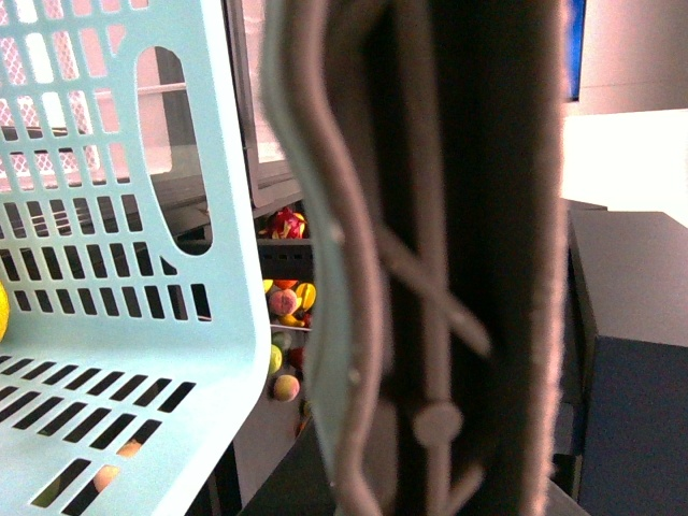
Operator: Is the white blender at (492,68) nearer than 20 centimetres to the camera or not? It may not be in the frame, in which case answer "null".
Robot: null
Operator: Tell me how far into the scene the surface at (51,292) sits, measured from the camera. Measure in cm. Leave out the unit.
Robot: 25.4
Operator: Next, the distance between the surface at (232,196) and the pale blue basket at (129,269). Measure in cm. Leave out the unit. It may not be in the frame, in which case answer "null".
Robot: 8.2
